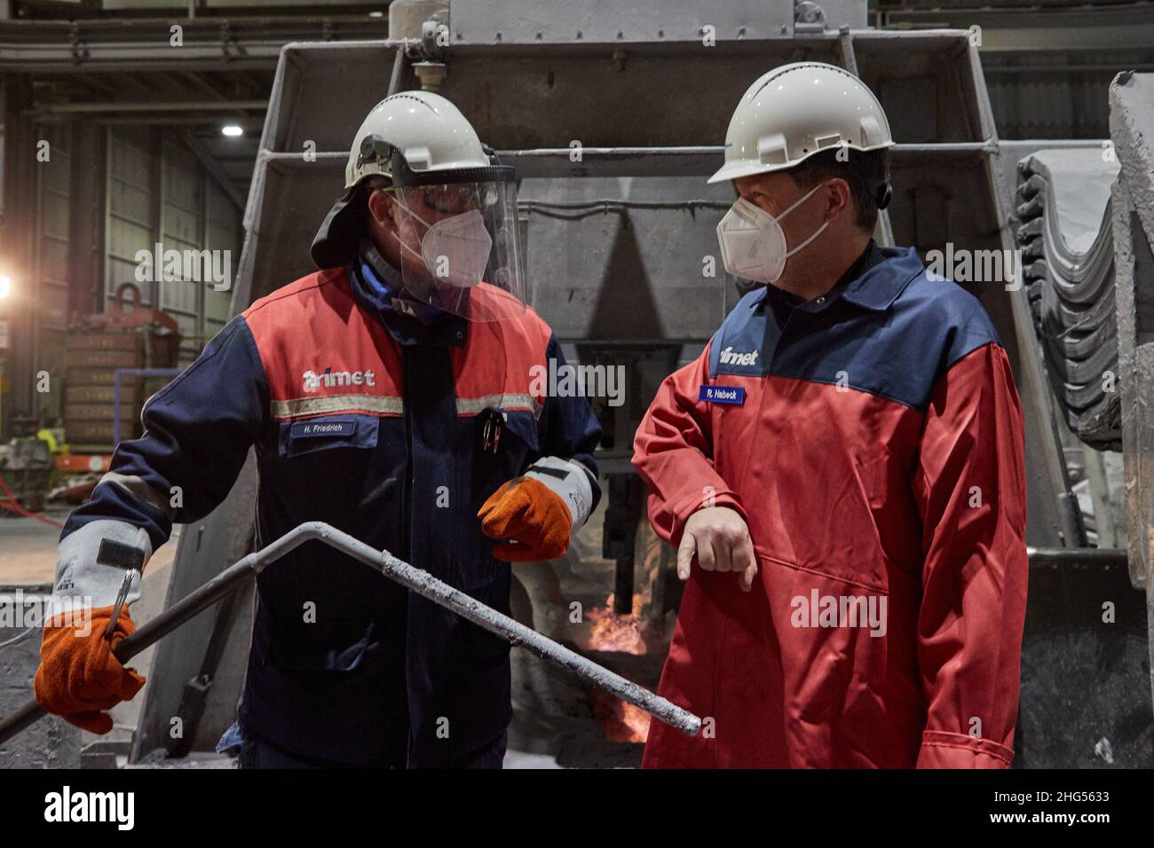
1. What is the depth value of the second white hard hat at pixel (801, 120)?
1.68 metres
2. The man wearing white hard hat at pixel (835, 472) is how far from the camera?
1.61 metres
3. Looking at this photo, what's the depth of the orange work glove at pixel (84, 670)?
1.60 metres
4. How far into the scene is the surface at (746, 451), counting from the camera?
1.69 metres
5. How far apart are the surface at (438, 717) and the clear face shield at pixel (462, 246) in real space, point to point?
0.70 metres
